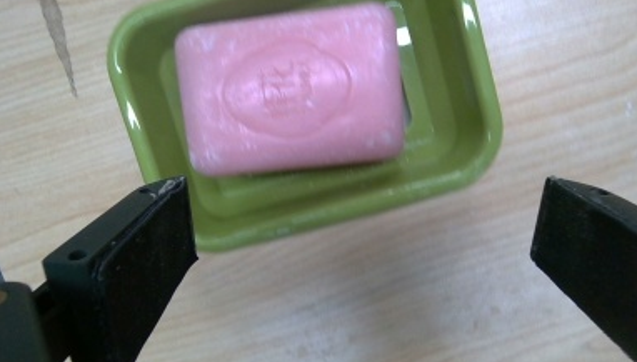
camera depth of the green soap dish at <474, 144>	0.129 meters
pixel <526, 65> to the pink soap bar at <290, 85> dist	0.105 meters
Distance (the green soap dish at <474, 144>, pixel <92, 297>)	0.121 meters
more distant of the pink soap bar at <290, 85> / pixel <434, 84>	pixel <434, 84>
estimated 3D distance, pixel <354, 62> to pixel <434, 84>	0.043 meters
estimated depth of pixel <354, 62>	0.119 meters
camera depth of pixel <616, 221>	0.067 meters
